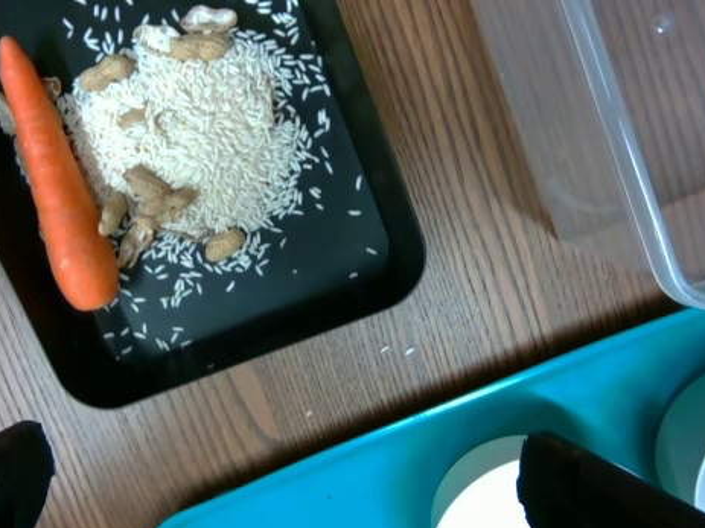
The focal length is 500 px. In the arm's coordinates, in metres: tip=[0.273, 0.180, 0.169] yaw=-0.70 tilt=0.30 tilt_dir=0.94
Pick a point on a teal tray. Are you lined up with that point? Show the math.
Teal tray: at (347, 499)
Where the gripper would land: (292, 289)
Offset right in the picture ≈ 0.033 m
Offset up in the picture ≈ -0.124 m
Picture right, in the arm's axes = (cos(yaw), sin(yaw)) = (cos(-0.70), sin(-0.70)) = (0.765, -0.644)
Picture up, in the arm's axes = (-sin(yaw), cos(yaw)) = (0.644, 0.765)
Move = offset right * picture right + offset up * picture up = 0.033 * (0.765, -0.644) + (-0.124) * (0.644, 0.765) = (-0.055, -0.116) m
New position = tip + move = (0.273, 0.180) + (-0.055, -0.116) = (0.218, 0.064) m
Distance to move = sqrt((-0.055)^2 + (-0.116)^2) = 0.128 m
Lined up (within 0.02 m)? 0.128 >= 0.02, so no
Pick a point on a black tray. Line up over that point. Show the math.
Black tray: at (287, 305)
Where the gripper would land: (292, 289)
Offset right in the picture ≈ -0.003 m
Offset up in the picture ≈ -0.009 m
Picture right, in the arm's axes = (cos(yaw), sin(yaw)) = (cos(-0.70), sin(-0.70)) = (0.765, -0.644)
Picture up, in the arm's axes = (-sin(yaw), cos(yaw)) = (0.644, 0.765)
Move = offset right * picture right + offset up * picture up = -0.003 * (0.765, -0.644) + (-0.009) * (0.644, 0.765) = (-0.008, -0.005) m
New position = tip + move = (0.273, 0.180) + (-0.008, -0.005) = (0.265, 0.175) m
Distance to move = sqrt((-0.008)^2 + (-0.005)^2) = 0.009 m
Lined up already (within 0.02 m)? 0.009 < 0.02, so yes
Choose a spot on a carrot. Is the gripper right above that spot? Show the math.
Carrot: at (79, 250)
Where the gripper would land: (292, 289)
Offset right in the picture ≈ -0.103 m
Offset up in the picture ≈ 0.023 m
Picture right, in the arm's axes = (cos(yaw), sin(yaw)) = (cos(-0.70), sin(-0.70)) = (0.765, -0.644)
Picture up, in the arm's axes = (-sin(yaw), cos(yaw)) = (0.644, 0.765)
Move = offset right * picture right + offset up * picture up = -0.103 * (0.765, -0.644) + 0.023 * (0.644, 0.765) = (-0.064, 0.084) m
New position = tip + move = (0.273, 0.180) + (-0.064, 0.084) = (0.209, 0.264) m
Distance to move = sqrt((-0.064)^2 + 0.084^2) = 0.106 m
Lined up (within 0.02 m)? 0.106 >= 0.02, so no
